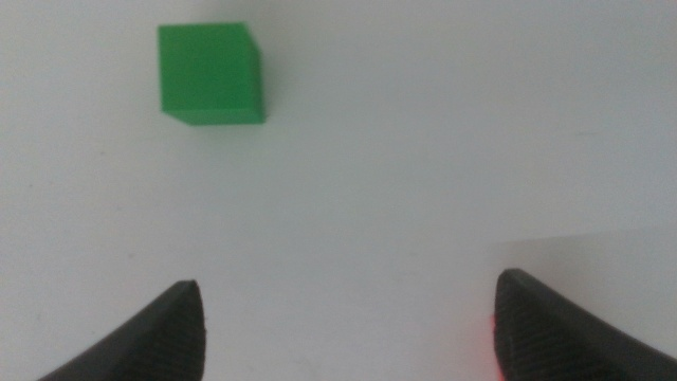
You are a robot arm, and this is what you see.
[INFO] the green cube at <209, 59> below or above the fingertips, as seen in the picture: above
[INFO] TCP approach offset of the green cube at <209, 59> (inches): 6.7
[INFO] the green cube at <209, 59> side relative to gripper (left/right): left
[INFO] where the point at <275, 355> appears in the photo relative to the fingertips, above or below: below
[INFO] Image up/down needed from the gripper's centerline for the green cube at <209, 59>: up
